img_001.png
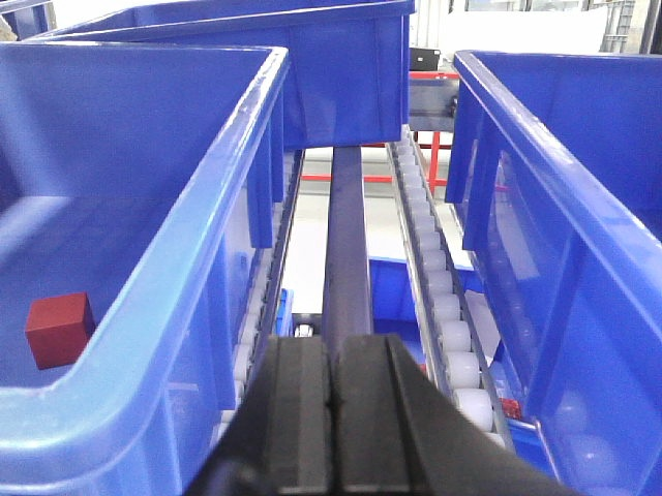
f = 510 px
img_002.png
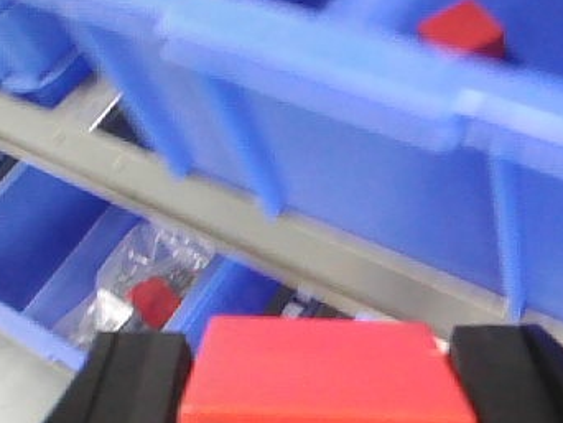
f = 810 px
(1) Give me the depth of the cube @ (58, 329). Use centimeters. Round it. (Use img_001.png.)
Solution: That's 34 cm.
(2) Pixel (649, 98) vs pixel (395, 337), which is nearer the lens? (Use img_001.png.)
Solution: It's pixel (395, 337).
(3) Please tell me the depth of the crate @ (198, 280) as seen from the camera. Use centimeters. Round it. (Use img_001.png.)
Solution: About 18 cm from the camera.
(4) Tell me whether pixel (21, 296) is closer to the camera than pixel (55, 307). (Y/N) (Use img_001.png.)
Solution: N
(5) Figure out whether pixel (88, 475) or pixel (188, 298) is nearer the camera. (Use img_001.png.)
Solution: Pretty sure it's pixel (88, 475).
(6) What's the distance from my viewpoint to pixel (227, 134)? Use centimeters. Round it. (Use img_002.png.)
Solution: The depth is 40 cm.
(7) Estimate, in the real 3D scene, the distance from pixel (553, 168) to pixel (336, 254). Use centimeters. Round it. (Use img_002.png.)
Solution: It's about 21 cm.
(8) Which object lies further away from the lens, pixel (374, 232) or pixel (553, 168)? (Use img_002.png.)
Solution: My answer is pixel (374, 232).
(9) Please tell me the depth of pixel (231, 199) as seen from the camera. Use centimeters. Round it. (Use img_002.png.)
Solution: The camera is 49 cm from pixel (231, 199).
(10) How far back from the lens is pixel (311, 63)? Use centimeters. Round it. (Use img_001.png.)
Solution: Around 61 cm.
